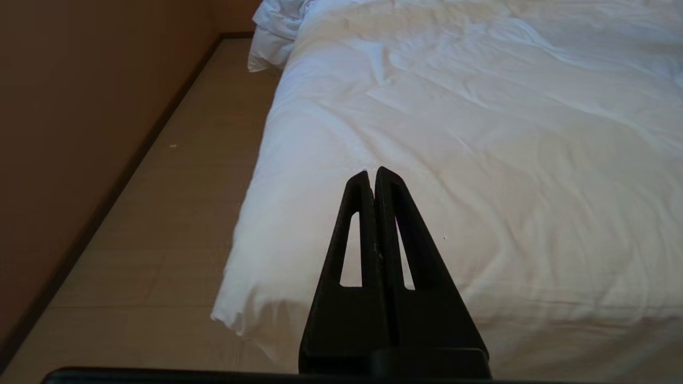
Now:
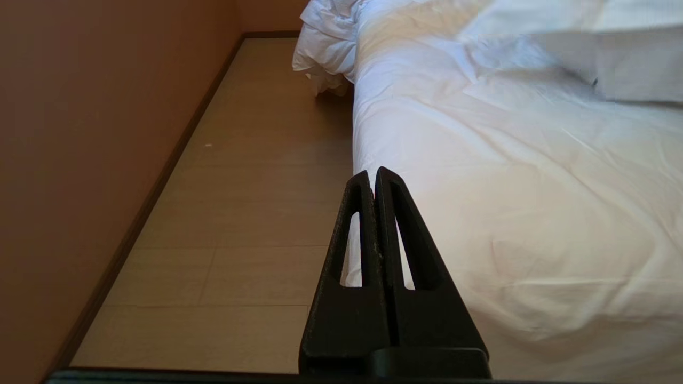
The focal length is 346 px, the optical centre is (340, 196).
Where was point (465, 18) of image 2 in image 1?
[398, 20]
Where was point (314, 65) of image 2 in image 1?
[268, 66]
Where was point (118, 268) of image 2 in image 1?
[68, 269]
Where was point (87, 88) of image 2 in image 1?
[30, 91]
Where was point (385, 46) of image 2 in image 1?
[310, 48]
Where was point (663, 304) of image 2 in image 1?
[499, 306]
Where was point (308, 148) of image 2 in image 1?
hidden
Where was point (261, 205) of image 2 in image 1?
[216, 206]
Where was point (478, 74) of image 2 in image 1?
[386, 76]
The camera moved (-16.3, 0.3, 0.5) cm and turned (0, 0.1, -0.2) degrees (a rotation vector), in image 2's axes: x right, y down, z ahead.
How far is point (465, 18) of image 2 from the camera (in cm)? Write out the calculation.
Match in image 1: (398, 20)
Lens distortion: small
Without the rotation = (398, 20) rotated by (0, -0.1, 0.2) degrees = (398, 20)
Parallax in x = 398 - 465 = -67 px
Pixels from centre = 398 - 340 = 58 px
Depth = (focal length · move right - pixels from centre · move ahead) / parallax = (346 · (-16.3) - 58 · 0.5) / (-67) = (-5639.8 - 29) / (-67) = -5668.8 / (-67) = 84.6 cm
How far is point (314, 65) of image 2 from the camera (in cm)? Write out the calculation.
Match in image 1: (268, 66)
Lens distortion: small
Without the rotation = (268, 66) rotated by (0, -0.1, 0.2) degrees = (268, 66)
Parallax in x = 268 - 314 = -46 px
Pixels from centre = 268 - 340 = -72 px
Depth = (focal length · move right - pixels from centre · move ahead) / parallax = (346 · (-16.3) - (-72) · 0.5) / (-46) = (-5639.8 - (-36)) / (-46) = -5603.8 / (-46) = 121.8 cm
